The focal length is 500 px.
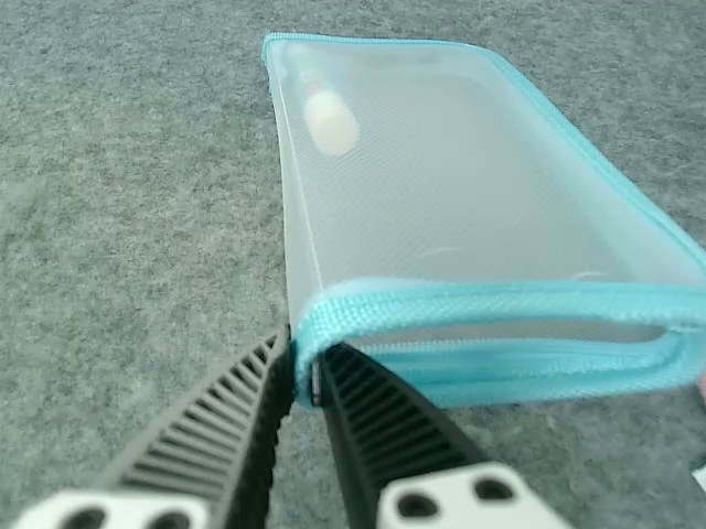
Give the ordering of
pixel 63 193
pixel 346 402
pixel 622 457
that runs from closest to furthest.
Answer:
pixel 346 402, pixel 622 457, pixel 63 193

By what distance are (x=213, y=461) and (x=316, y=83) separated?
194 millimetres

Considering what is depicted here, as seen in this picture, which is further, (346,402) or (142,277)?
(142,277)

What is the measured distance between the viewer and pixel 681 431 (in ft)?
0.567

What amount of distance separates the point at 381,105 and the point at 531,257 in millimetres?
100

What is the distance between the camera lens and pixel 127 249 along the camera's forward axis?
0.203m

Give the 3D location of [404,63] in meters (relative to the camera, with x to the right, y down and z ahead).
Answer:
(0.026, -0.102, 0.249)

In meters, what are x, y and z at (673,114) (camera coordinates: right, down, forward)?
(0.149, -0.071, 0.231)

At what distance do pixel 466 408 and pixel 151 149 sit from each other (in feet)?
0.568

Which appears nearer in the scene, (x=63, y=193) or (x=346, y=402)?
(x=346, y=402)

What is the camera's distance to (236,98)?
23.8 cm

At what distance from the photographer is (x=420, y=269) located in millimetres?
191

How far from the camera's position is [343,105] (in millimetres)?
232

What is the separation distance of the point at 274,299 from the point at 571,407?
0.378 feet

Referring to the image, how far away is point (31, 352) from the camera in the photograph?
0.185 meters

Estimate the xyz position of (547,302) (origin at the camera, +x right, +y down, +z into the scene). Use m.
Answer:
(0.053, 0.009, 0.135)

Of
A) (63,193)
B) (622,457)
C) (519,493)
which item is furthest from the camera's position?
(63,193)

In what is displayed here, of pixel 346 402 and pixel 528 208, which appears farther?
pixel 528 208

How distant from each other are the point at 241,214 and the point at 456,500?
6.39 inches

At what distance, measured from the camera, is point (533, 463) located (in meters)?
0.169

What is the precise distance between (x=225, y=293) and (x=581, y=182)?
15.4 cm

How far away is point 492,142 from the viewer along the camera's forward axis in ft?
0.737

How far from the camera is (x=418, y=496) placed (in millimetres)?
73
